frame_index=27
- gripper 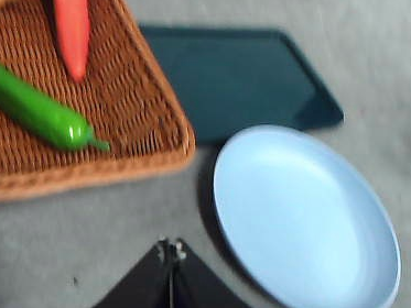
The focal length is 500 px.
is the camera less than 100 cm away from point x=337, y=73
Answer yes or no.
yes
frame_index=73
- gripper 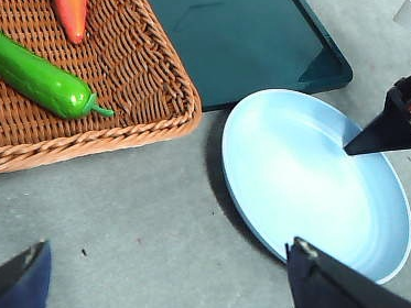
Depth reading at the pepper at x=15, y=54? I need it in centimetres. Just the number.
34.9
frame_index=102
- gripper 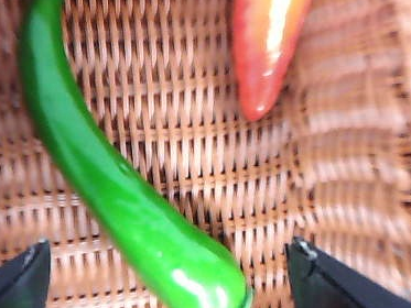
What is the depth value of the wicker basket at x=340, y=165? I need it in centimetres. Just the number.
22.1
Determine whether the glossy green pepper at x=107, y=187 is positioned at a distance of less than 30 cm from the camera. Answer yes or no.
yes
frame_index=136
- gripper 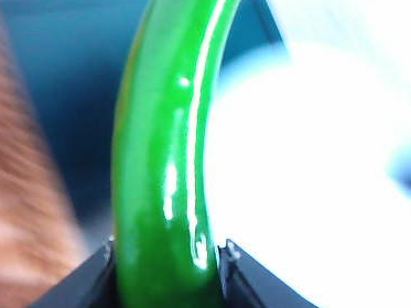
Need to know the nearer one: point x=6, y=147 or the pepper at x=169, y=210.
pepper at x=169, y=210
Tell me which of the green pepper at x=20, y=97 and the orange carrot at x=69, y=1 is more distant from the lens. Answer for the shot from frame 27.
orange carrot
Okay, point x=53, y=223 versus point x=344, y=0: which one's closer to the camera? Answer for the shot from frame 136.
point x=53, y=223
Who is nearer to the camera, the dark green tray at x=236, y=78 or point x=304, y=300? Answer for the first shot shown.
point x=304, y=300
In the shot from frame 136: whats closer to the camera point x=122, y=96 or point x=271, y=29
point x=122, y=96
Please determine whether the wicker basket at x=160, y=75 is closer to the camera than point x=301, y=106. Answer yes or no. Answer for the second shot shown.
yes
